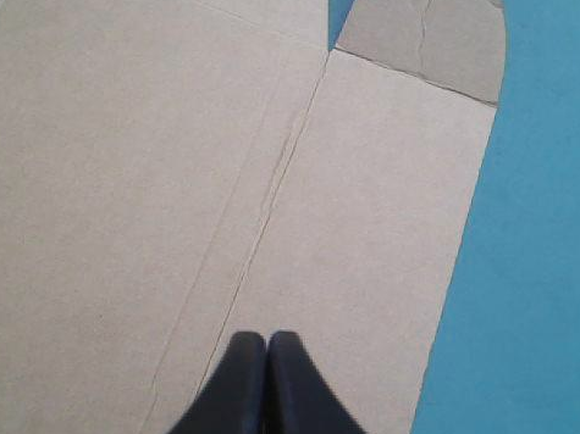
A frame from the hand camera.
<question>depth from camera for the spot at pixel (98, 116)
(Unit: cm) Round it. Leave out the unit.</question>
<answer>31</answer>
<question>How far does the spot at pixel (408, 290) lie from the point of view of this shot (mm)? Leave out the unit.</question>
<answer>307</answer>
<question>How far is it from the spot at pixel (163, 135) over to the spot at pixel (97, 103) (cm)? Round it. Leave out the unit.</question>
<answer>4</answer>
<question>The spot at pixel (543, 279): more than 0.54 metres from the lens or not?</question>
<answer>no</answer>
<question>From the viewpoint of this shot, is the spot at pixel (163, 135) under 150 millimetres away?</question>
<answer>no</answer>
